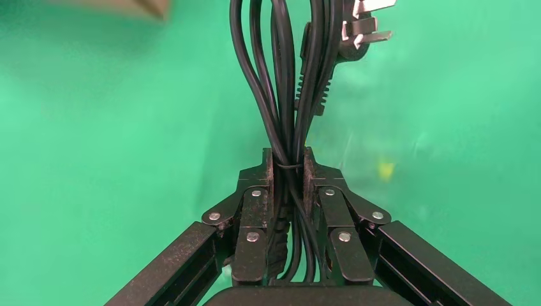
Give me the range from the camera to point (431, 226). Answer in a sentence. Point (431, 226) sits 8.6in from the camera.
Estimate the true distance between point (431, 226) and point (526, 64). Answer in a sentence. As the crow flies, point (431, 226) to point (526, 64) is 5.3in.
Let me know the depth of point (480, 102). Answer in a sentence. Point (480, 102) has a depth from the camera of 8.1in.
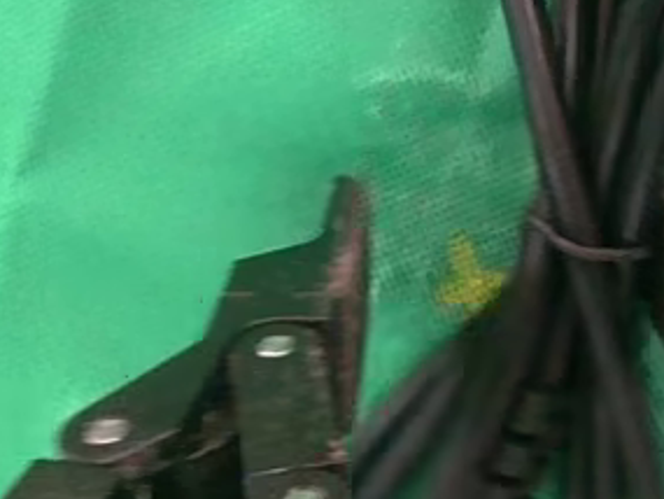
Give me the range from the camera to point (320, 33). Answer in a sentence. Point (320, 33) sits 7.4in from the camera.
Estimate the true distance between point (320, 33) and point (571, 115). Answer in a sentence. As the crow flies, point (320, 33) to point (571, 115) is 2.2in.
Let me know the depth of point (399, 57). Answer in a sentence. Point (399, 57) has a depth from the camera of 7.1in.
